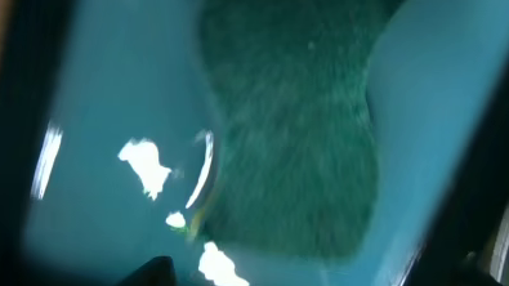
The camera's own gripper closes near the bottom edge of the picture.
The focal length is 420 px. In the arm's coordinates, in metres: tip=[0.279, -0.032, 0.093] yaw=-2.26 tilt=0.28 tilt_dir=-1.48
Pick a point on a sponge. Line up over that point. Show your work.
Sponge: at (297, 144)
Where the gripper would land: (267, 157)
Error right in the picture ~ 0.013 m
Error up in the picture ~ 0.005 m
Picture right, in the arm's axes = (cos(yaw), sin(yaw)) = (cos(-2.26), sin(-2.26)) = (-0.636, -0.772)
Picture up, in the arm's axes = (-sin(yaw), cos(yaw)) = (0.772, -0.636)
Move = error right * picture right + error up * picture up = 0.013 * (-0.636, -0.772) + 0.005 * (0.772, -0.636) = (-0.004, -0.013) m
Target = tip + move = (0.279, -0.032) + (-0.004, -0.013) = (0.275, -0.045) m
Distance to move = sqrt((-0.004)**2 + (-0.013)**2) = 0.014 m
Lined up to begin with (within 0.02 m)? 0.014 < 0.02, so yes
